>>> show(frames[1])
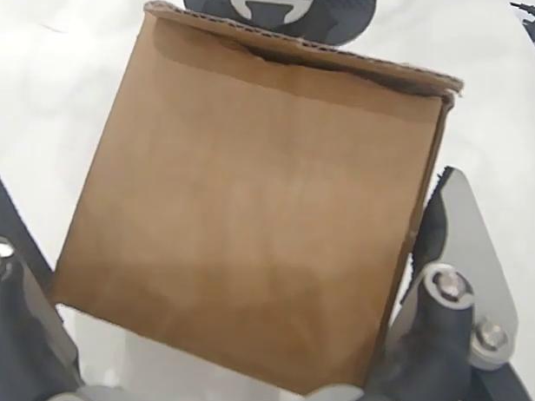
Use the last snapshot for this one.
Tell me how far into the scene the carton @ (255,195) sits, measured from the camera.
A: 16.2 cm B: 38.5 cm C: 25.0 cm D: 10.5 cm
D

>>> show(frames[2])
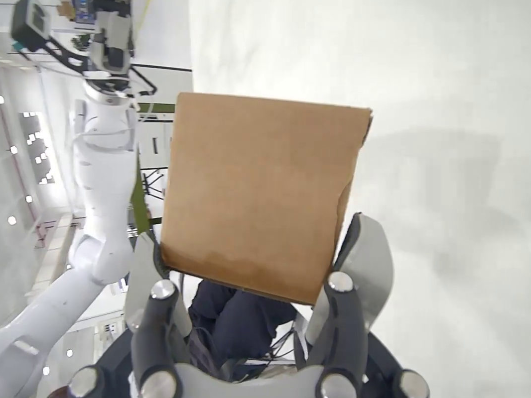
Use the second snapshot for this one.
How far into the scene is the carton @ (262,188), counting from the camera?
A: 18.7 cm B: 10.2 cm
B

